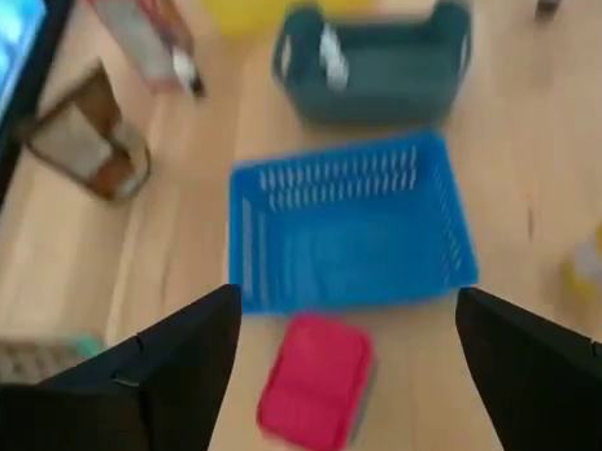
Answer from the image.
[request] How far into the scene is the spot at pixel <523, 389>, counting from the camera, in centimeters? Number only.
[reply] 7.7
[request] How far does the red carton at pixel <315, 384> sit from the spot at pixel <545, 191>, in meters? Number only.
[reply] 0.232
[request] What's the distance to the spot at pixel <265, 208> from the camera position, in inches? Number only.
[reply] 13.3
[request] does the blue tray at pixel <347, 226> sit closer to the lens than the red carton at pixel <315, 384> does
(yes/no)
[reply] No.
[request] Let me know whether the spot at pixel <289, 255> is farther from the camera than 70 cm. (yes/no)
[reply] No.
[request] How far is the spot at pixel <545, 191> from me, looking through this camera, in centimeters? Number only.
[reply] 31.4
